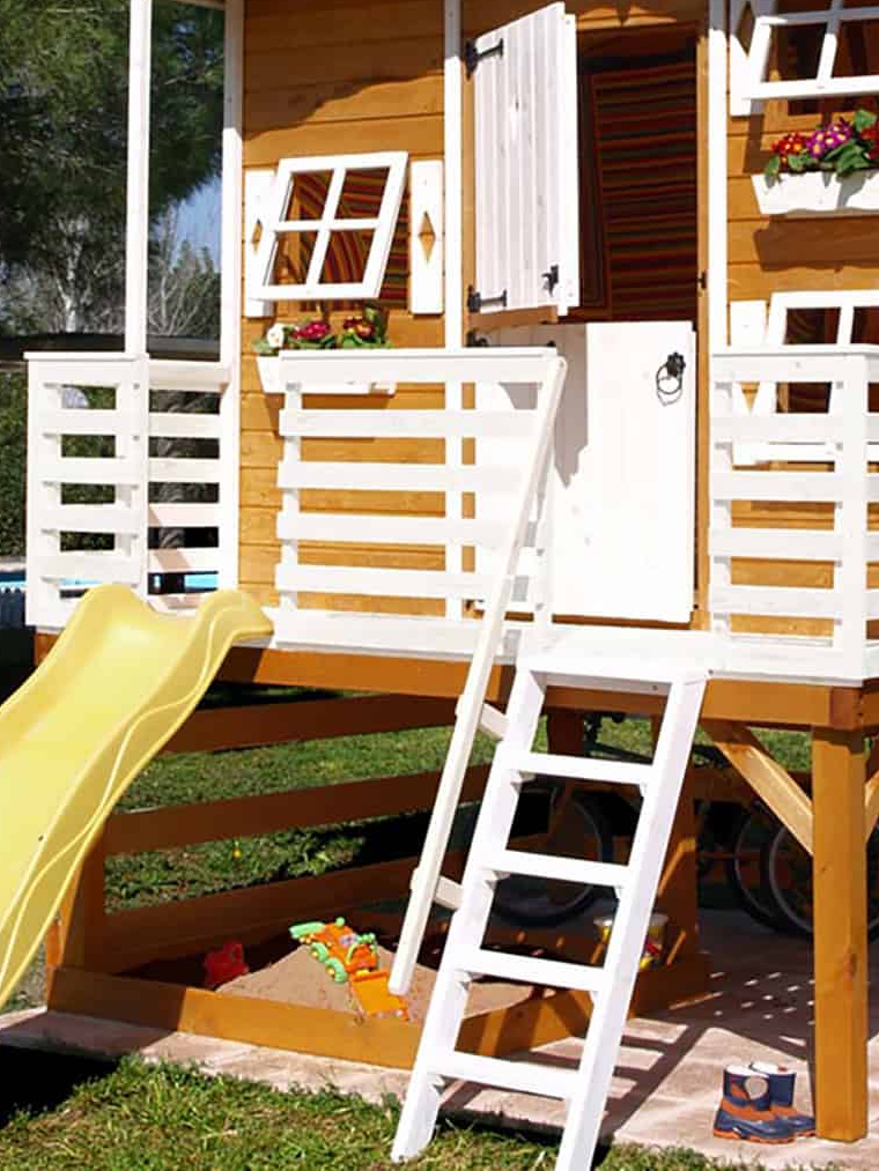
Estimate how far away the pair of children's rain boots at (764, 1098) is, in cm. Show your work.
Edge pixels: (714, 1121), (814, 1121)
Physical span: about 31.2 cm
Span in the image = 814 - 714 = 100 px
Focal length: about 2370 px
Distance = focal length * physical span / span in the image = 2370 * 31.2 / 100 = 739.4 cm
